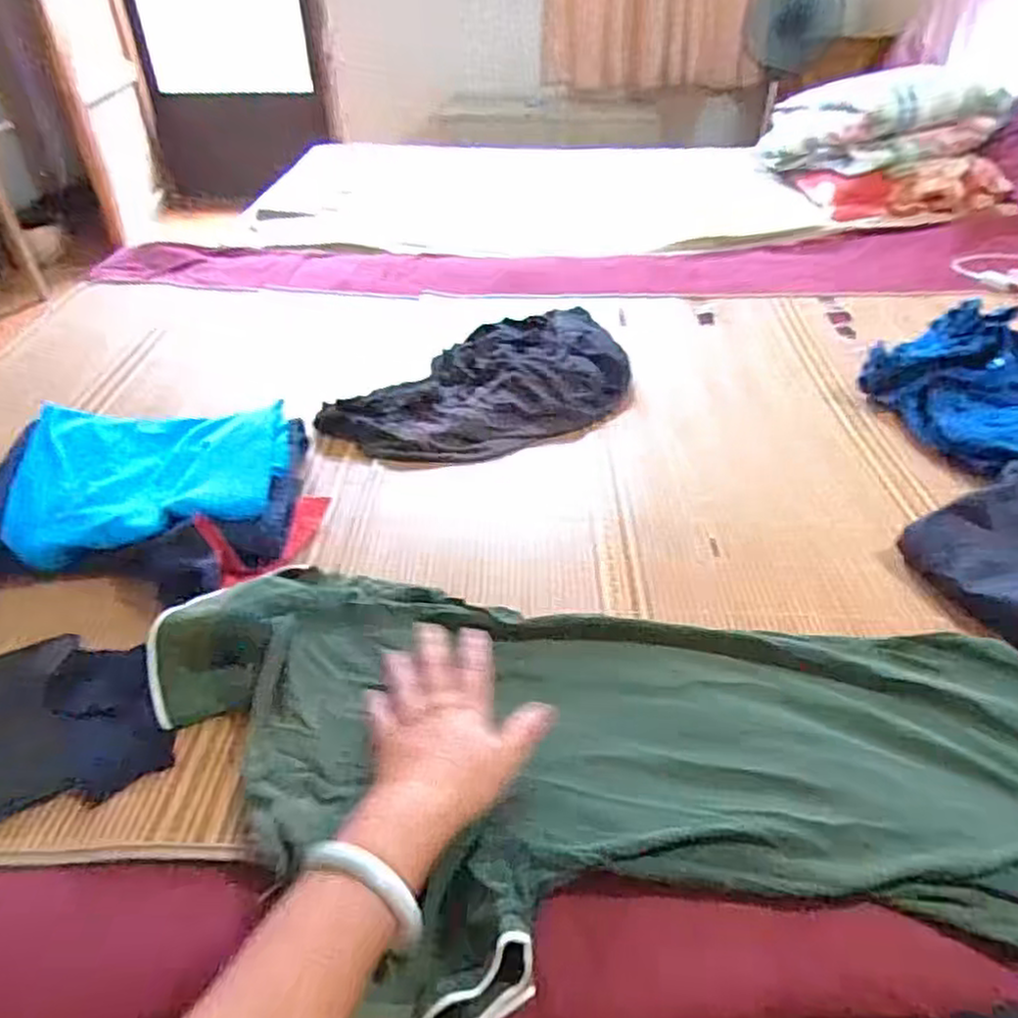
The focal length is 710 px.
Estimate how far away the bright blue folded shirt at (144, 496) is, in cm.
76.2
